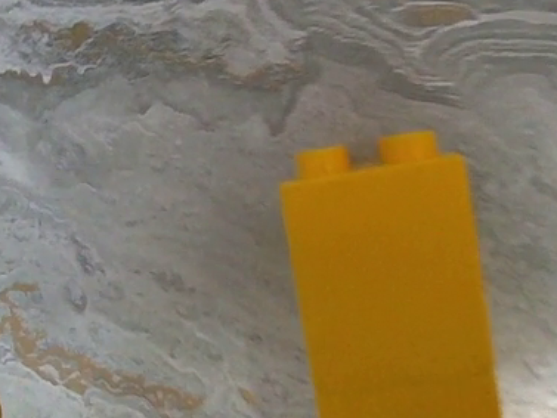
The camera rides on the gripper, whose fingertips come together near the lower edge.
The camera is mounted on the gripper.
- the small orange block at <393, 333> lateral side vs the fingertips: right
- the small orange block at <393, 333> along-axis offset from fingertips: 14 millimeters
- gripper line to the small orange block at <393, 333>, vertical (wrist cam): up: 3 millimeters
